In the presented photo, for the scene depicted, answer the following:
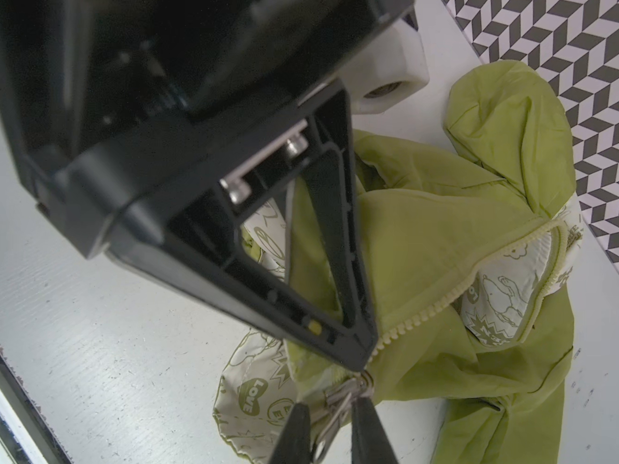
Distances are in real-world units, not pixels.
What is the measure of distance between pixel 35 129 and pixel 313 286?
0.290 ft

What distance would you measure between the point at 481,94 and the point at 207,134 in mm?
502

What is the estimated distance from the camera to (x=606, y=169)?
0.478 metres

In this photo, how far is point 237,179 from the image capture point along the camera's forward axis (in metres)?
0.067

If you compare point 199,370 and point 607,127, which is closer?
point 199,370

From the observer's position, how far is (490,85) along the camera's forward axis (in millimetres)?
449

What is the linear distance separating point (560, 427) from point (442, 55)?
540mm

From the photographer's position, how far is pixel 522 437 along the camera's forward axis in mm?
358

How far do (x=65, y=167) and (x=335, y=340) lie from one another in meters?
0.085

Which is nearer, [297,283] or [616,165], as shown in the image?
[297,283]

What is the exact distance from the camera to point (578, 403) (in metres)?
0.423

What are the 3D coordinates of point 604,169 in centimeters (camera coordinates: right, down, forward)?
(45.3, -9.0, 48.0)

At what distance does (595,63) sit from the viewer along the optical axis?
434 millimetres

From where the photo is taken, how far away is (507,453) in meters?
0.350

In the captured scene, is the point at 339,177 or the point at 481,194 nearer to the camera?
the point at 339,177

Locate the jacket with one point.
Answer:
(447, 244)

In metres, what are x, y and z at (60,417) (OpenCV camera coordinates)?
(-0.234, 0.163, 0.288)

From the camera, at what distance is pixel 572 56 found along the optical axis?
450 millimetres

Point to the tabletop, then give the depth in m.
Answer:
(132, 364), 0.314 m
